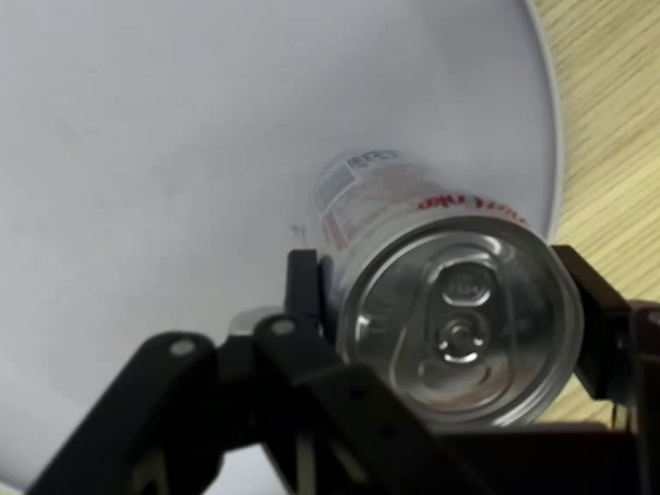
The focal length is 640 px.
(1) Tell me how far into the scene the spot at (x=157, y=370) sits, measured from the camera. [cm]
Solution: 10.8
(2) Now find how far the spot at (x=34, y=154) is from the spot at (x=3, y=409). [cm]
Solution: 9.8
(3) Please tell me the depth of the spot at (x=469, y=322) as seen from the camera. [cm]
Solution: 14.6
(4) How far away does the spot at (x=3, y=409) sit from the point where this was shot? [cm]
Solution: 24.3
